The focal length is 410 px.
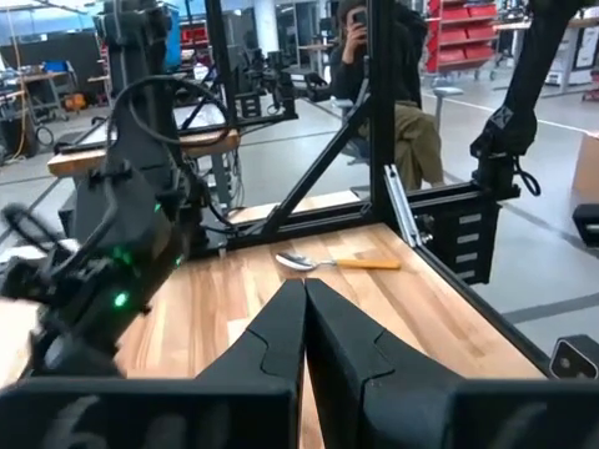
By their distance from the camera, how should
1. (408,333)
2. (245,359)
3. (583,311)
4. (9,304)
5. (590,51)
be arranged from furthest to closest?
(590,51) > (583,311) > (9,304) > (408,333) > (245,359)

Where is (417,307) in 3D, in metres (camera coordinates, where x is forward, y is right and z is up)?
(0.556, 0.158, -0.112)

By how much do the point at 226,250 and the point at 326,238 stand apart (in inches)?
7.30

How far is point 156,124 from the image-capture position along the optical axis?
410 mm

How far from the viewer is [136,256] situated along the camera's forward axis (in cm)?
30.3

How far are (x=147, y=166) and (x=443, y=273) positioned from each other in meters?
0.45

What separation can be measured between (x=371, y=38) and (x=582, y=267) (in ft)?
7.05

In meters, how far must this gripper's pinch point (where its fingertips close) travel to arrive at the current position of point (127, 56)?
0.41

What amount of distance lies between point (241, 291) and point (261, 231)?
0.16m

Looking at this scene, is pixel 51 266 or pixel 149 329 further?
pixel 149 329

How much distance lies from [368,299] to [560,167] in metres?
3.75

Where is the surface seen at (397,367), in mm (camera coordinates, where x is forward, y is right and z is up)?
(62, 15, -22)

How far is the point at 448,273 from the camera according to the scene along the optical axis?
61.9 cm

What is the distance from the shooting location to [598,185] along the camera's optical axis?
292.8 cm

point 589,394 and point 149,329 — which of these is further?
point 149,329

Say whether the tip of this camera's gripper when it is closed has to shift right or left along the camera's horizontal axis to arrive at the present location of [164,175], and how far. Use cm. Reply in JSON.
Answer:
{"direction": "left", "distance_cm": 13.3}

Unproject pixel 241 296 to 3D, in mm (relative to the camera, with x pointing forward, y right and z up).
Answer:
(609, -89, -109)

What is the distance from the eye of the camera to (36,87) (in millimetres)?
4952

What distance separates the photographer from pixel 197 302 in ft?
1.97

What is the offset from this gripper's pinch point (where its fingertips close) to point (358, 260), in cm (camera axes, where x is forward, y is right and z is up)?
(56.3, 9.4, -3.9)

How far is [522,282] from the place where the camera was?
2150mm

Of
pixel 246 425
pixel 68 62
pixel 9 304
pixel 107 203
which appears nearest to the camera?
pixel 246 425

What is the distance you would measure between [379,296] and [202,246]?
325 mm

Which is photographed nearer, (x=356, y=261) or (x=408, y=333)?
(x=408, y=333)

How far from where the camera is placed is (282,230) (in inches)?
30.13

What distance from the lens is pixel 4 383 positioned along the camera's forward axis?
18.45 inches

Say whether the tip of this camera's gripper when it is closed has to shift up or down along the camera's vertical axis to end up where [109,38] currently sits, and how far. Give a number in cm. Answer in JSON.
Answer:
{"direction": "up", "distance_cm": 21.9}
